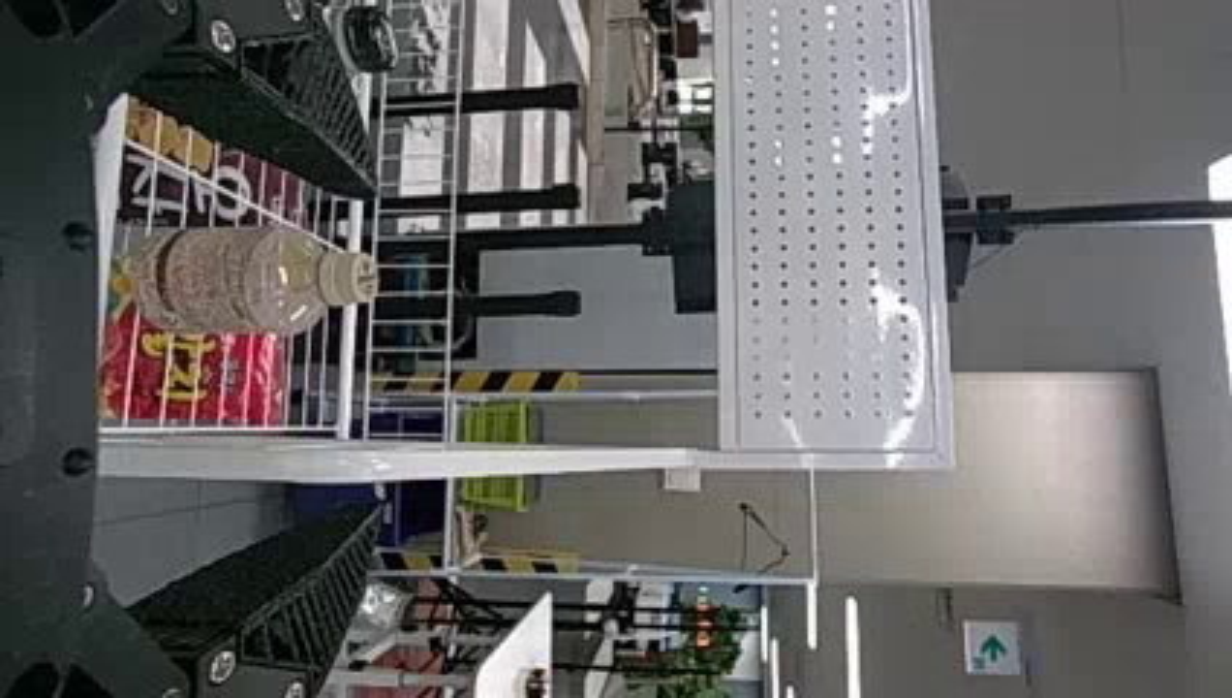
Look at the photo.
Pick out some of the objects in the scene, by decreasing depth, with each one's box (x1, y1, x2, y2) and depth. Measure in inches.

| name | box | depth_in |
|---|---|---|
| green exit sign | [965, 619, 1023, 678] | 105.4 |
| yellow-green plastic crate | [462, 401, 535, 512] | 76.6 |
| white perforated metal panel | [715, 0, 950, 468] | 21.5 |
| clear plastic bottle | [131, 227, 378, 334] | 13.8 |

